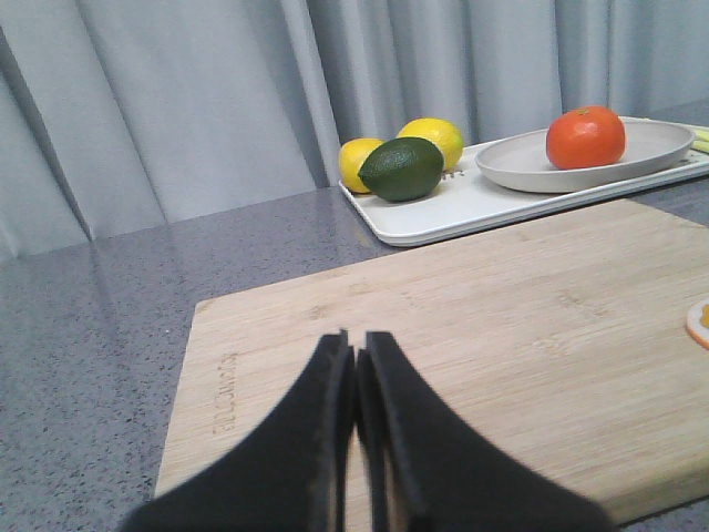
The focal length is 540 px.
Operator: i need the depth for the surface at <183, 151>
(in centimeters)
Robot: 64.3 centimeters
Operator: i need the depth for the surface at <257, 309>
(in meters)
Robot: 0.347 meters
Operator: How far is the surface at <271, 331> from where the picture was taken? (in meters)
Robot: 0.314 meters
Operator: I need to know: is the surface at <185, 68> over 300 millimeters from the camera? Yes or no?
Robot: yes
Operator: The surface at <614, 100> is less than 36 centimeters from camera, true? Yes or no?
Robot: no
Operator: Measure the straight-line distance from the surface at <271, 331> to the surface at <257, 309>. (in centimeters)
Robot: 3.6 centimeters
